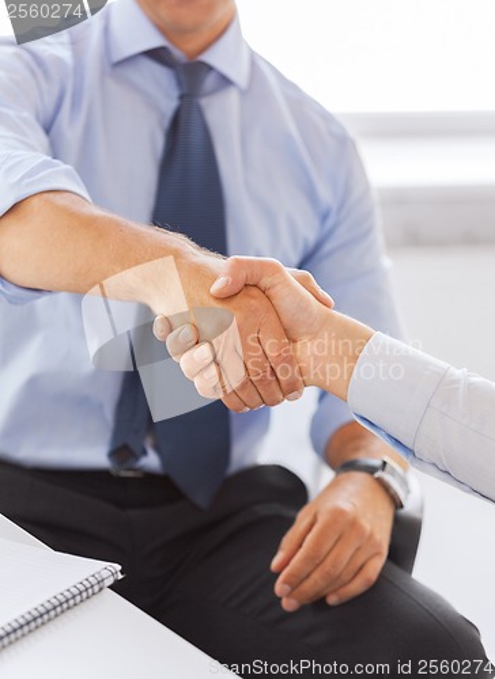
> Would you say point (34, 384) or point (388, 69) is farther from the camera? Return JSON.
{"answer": "point (388, 69)"}
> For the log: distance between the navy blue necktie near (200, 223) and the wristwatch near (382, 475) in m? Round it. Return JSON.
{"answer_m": 0.3}
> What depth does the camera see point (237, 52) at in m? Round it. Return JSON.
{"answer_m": 1.5}
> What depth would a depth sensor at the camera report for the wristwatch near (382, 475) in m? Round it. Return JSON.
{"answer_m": 1.5}
